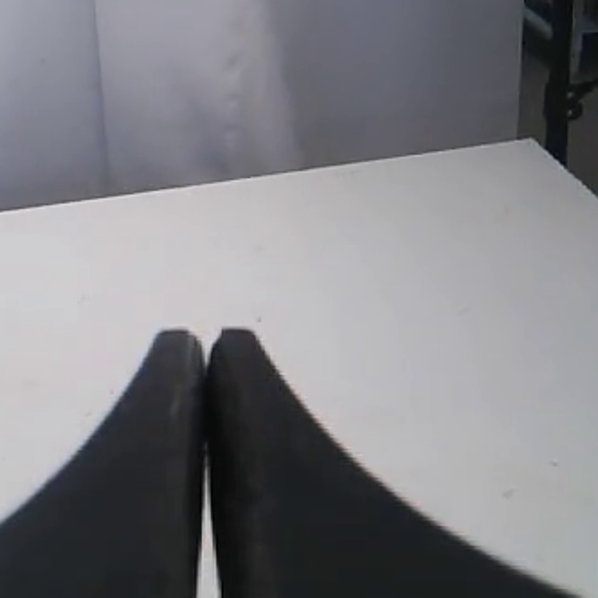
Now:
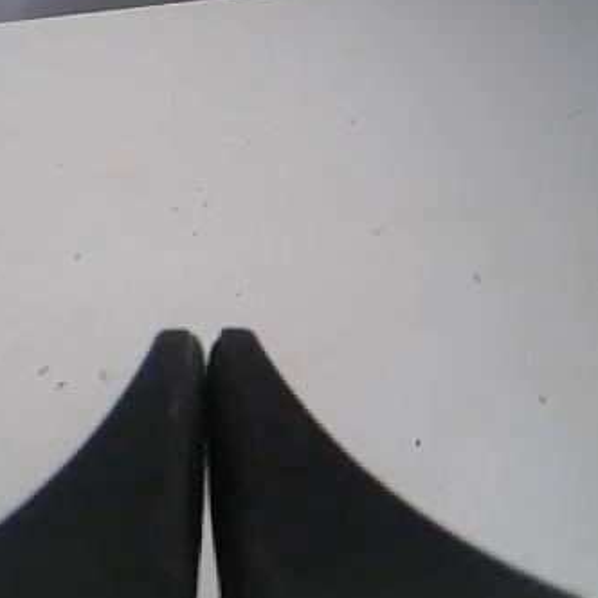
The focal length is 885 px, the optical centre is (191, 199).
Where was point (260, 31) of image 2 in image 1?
[170, 228]
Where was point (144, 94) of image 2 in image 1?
[57, 296]
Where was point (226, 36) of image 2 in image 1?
[137, 234]
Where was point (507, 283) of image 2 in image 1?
[416, 488]
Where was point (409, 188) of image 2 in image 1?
[318, 388]
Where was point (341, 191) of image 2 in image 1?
hidden
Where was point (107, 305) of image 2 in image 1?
hidden
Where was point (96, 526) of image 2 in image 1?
on the gripper
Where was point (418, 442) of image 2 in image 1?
out of view
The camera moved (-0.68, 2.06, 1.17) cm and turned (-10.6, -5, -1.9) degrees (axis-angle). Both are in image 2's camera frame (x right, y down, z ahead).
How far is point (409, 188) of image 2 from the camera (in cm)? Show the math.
In image 1: (318, 388)
Lens distortion: small
Corrected for the turn = (318, 388) rotated by (10.6, 5, 1.9) degrees = (391, 228)
Disparity in y = 228 - 188 = 40 px
Pixels from centre = 228 - 199 = 29 px
Depth = (focal length × move down - pixels from centre × move ahead) / disparity = (885 × 2.06 - 29 × 1.17) / 40 = (1823.1 - 33.93) / 40 = 1789.17 / 40 = 44.7 cm
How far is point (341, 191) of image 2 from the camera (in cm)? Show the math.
In image 1: hidden, so can't triangulate
Depth ≈ 45.7 cm
